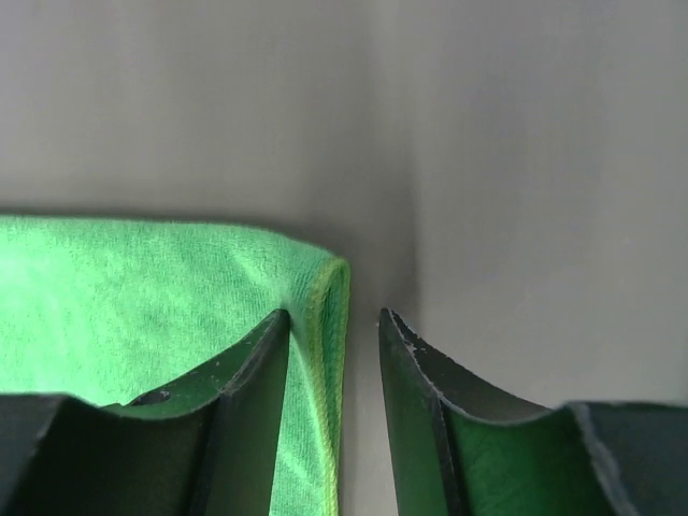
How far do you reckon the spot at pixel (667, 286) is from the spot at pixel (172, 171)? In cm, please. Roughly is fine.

17

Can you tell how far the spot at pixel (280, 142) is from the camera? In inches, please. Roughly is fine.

6

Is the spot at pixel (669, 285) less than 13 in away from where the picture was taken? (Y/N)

Y.

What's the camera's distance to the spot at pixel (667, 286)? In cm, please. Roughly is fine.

14

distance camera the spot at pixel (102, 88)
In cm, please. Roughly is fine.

14

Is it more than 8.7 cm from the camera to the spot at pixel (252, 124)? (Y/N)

Y.

